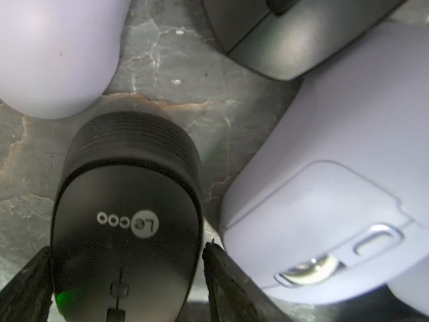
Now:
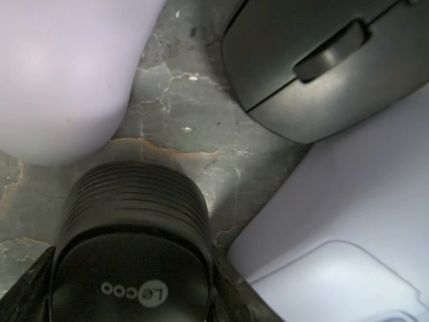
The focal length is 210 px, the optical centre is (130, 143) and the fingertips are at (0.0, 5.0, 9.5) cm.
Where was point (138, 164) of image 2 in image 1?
[131, 113]
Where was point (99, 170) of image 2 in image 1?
[95, 119]
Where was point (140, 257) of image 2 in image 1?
[133, 185]
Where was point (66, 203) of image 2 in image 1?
[66, 156]
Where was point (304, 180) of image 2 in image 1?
[291, 121]
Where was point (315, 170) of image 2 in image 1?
[301, 109]
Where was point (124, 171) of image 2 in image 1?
[117, 117]
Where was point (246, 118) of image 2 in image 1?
[233, 68]
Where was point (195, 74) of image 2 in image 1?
[181, 28]
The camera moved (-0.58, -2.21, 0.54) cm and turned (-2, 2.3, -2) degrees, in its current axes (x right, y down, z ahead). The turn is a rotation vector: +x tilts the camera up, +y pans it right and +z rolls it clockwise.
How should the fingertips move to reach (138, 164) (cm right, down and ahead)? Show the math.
In image 1: (131, 113)
Lens distortion: small
Without the rotation = (131, 113) rotated by (2, -2.3, 2) degrees = (124, 105)
Parallax in y = 105 - 164 = -59 px
Pixels from centre = 105 - 143 = -38 px
Depth = (focal length · move down - pixels from centre · move ahead) / parallax = (210 · (-2.21) - (-38) · 0.54) / (-59) = (-464.1 - (-20.52)) / (-59) = -443.58 / (-59) = 7.5 cm
Right of the camera = (x - centre x) · depth / focal length = (138 - 130) · 7.5 / 210 = 0.3 cm
Down from the camera = (y - centre y) · depth / focal length = (164 - 143) · 7.5 / 210 = 0.8 cm
From the fingertips = (right, down, depth) - fingertips = (0.3, 0.8, 7.5) - (0.0, 5.0, 9.5) = (0.3, -4.2, -2.0) cm
Between the fingers? no
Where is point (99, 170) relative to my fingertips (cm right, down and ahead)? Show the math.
In image 1: (95, 119)
Lens distortion: small
Without the rotation = (95, 119) rotated by (2, -2.3, 2) degrees = (87, 110)
Parallax in y = 110 - 170 = -60 px
Pixels from centre = 110 - 143 = -33 px
Depth = (focal length · move down - pixels from centre · move ahead) / parallax = (210 · (-2.21) - (-33) · 0.54) / (-60) = (-464.1 - (-17.82)) / (-60) = -446.28 / (-60) = 7.4 cm
Right of the camera = (x - centre x) · depth / focal length = (99 - 130) · 7.4 / 210 = -1.1 cm
Down from the camera = (y - centre y) · depth / focal length = (170 - 143) · 7.4 / 210 = 1.0 cm
From the fingertips = (right, down, depth) - fingertips = (-1.1, 1.0, 7.4) - (0.0, 5.0, 9.5) = (-1.1, -4.0, -2.1) cm
Between the fingers? no
